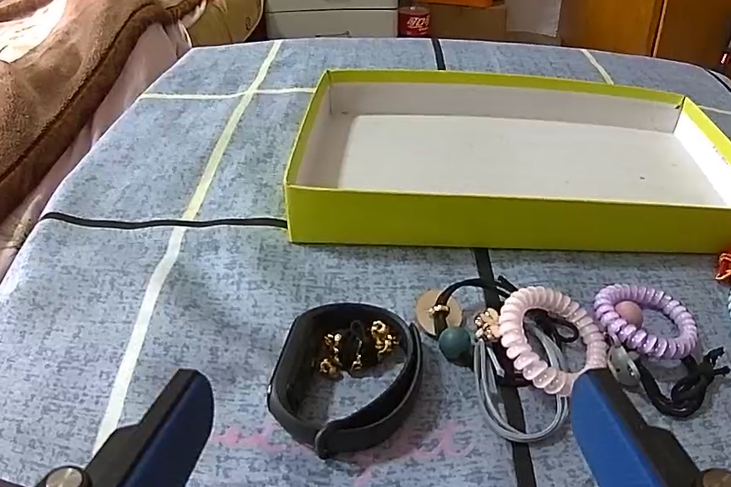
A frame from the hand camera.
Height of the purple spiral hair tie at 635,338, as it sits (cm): 1.5
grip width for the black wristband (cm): 5.2
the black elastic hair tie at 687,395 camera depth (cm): 17.5
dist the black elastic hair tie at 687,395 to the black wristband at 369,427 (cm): 12.7
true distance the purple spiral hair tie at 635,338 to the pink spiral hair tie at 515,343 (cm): 5.3
